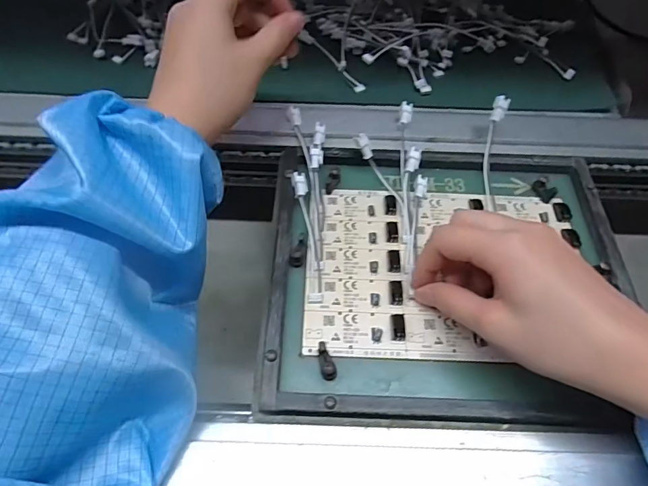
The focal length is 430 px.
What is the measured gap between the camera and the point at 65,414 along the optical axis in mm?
182

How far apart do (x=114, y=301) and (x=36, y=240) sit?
1.82 inches

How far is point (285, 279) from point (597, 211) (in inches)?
9.21

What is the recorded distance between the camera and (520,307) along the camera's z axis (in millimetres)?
213

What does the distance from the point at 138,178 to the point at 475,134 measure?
10.47 inches

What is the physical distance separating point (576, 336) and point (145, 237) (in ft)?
0.698

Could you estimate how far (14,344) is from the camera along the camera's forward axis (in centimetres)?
17.7

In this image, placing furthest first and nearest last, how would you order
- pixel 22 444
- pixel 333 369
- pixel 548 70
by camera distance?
pixel 548 70
pixel 333 369
pixel 22 444

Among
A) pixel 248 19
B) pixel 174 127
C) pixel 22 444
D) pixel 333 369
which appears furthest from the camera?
pixel 248 19

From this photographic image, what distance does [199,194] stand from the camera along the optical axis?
223mm

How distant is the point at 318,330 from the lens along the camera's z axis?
0.273 meters

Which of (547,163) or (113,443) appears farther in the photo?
(547,163)

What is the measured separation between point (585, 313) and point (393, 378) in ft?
0.364

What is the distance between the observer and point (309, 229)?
303 mm

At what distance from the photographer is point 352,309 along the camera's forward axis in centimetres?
28.1

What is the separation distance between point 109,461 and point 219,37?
0.774 ft

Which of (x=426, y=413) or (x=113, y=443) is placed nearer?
(x=113, y=443)

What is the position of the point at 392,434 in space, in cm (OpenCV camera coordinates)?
(3.8, 10.7, 23.7)

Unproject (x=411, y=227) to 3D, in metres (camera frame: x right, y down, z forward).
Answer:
(0.064, -0.011, 0.309)

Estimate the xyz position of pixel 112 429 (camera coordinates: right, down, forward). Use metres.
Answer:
(-0.107, 0.095, 0.216)

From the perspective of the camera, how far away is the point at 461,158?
0.337 metres

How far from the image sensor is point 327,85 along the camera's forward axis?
0.388 metres

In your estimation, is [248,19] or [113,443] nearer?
[113,443]
